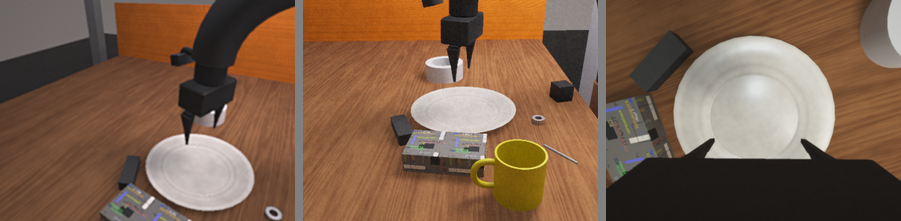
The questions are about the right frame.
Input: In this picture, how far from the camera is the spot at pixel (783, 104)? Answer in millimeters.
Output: 240mm
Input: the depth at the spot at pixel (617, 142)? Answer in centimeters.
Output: 22cm
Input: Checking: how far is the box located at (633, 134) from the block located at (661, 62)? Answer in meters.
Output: 0.11m
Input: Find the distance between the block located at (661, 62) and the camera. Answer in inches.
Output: 8in
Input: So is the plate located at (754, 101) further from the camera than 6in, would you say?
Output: yes
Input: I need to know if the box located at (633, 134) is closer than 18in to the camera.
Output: yes
